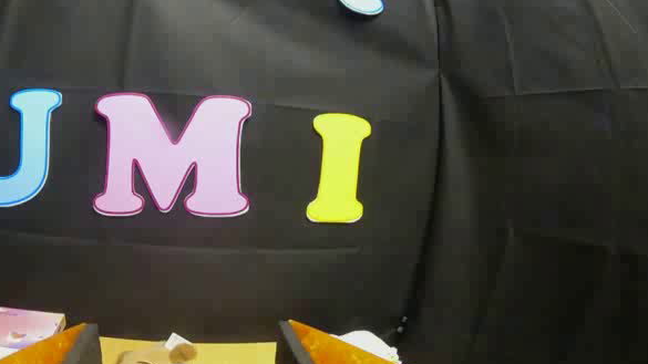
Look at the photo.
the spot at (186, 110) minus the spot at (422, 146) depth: -29 cm
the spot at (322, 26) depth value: 90 cm
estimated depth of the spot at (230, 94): 81 cm
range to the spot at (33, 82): 61 cm
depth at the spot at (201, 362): 63 cm
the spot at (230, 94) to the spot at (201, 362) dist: 69 cm
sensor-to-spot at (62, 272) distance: 66 cm
